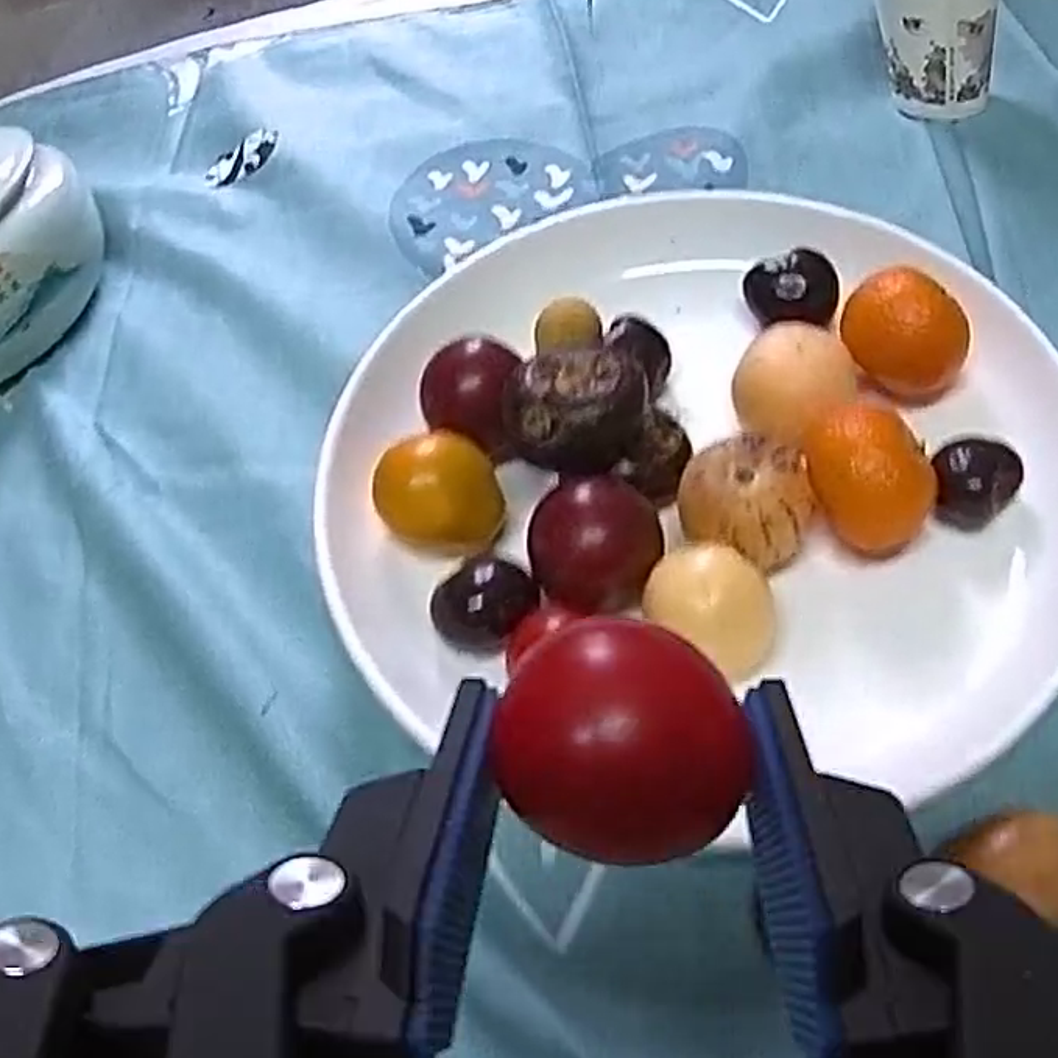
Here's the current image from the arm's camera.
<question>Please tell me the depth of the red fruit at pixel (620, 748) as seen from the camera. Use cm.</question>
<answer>10.3</answer>
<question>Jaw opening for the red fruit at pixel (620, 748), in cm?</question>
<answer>3.1</answer>
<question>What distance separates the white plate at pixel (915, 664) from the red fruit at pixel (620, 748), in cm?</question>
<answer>19.5</answer>
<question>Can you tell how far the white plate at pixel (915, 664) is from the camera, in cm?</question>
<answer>27.5</answer>
